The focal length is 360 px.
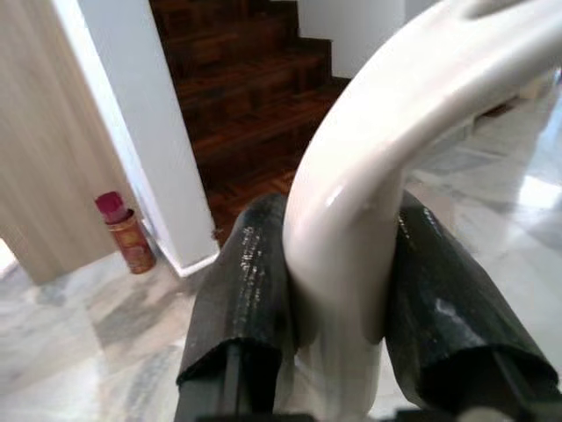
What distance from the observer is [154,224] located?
1171mm

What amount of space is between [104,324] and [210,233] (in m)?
0.43

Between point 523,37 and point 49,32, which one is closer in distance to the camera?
point 523,37

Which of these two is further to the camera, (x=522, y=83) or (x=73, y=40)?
(x=73, y=40)

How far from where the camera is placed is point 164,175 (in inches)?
37.22

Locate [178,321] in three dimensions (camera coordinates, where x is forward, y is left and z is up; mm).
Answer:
(1069, 312, -346)

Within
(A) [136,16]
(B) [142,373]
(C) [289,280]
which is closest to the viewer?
(C) [289,280]

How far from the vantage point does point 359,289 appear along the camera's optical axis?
0.06 metres

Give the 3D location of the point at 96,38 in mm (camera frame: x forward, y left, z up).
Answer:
(774, 406, 366)

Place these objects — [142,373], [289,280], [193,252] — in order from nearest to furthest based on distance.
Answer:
[289,280] < [142,373] < [193,252]

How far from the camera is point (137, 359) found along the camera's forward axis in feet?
3.21

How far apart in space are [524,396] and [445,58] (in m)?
0.07

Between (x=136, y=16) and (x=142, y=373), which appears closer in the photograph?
(x=136, y=16)

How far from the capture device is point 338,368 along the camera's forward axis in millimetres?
77

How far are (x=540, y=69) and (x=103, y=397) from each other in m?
1.10

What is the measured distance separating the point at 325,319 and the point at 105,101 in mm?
1019

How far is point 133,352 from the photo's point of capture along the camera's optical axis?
1.00m

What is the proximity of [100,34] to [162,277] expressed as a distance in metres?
0.78

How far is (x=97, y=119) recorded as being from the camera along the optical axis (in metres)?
1.18

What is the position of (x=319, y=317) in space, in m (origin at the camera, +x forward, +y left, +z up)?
(0.067, -0.007, -0.021)

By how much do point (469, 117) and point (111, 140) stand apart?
129.7 centimetres

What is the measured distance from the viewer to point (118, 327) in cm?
108.2

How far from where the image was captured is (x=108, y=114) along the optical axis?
3.261 ft
